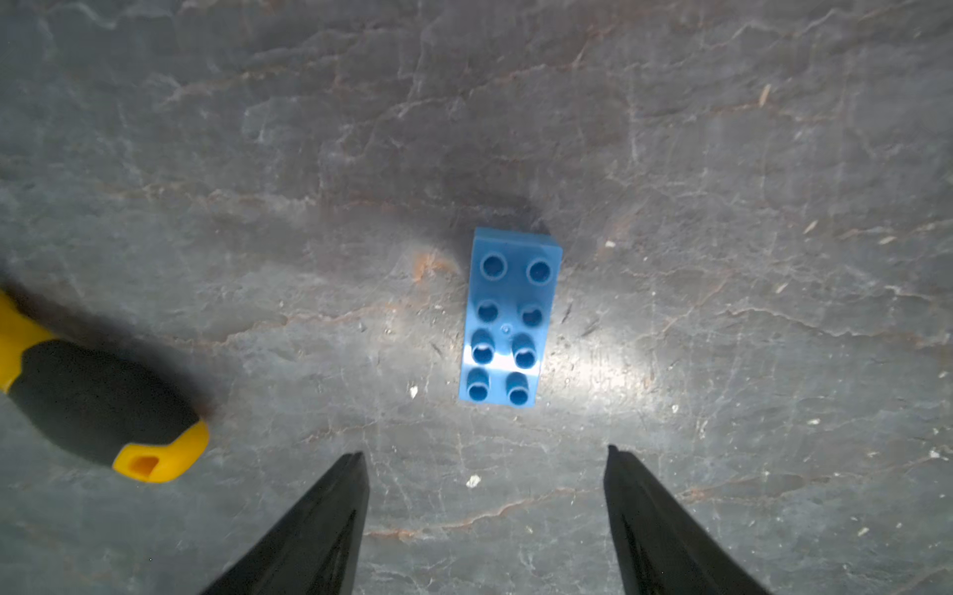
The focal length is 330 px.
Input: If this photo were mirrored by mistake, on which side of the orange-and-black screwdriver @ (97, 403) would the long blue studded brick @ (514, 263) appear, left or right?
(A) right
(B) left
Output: B
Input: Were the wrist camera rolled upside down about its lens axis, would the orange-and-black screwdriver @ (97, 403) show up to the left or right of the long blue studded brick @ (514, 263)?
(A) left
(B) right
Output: B
